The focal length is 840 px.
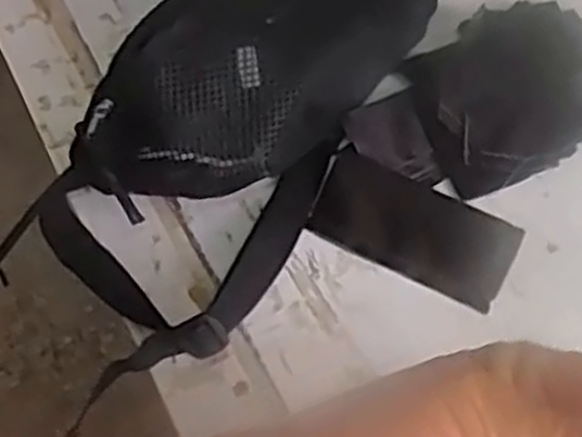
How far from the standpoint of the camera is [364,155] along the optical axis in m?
0.502

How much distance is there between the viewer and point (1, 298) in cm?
137.8

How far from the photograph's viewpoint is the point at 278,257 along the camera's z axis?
47.8 centimetres

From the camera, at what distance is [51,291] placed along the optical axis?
1380 mm

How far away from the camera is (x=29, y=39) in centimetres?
59.7

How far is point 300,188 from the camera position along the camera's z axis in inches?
19.64

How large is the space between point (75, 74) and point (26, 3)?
8.3cm

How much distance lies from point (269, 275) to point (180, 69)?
0.404 feet

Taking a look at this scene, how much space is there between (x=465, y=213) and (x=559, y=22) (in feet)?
0.520

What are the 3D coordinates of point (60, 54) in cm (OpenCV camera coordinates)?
(-15.7, -11.3, 58.6)

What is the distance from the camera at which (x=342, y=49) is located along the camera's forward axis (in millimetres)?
490

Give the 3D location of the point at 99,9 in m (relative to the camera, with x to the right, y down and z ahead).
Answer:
(-0.136, -0.150, 0.604)

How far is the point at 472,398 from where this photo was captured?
206 millimetres

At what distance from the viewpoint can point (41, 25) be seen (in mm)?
601

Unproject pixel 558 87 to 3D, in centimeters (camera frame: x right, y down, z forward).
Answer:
(16.5, -8.0, 50.3)

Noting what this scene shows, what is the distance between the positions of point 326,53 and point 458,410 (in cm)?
31.6

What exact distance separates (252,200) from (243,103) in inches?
2.65

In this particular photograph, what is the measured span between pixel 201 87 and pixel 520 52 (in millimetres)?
205
